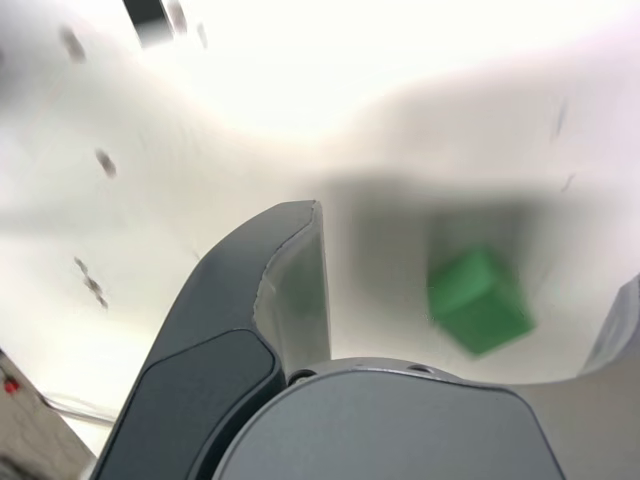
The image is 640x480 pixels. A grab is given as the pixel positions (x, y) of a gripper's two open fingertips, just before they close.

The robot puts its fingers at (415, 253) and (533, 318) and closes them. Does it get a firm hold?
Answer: Yes

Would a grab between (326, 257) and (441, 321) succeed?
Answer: No

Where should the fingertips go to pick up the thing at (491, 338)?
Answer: [[424, 320], [536, 252]]

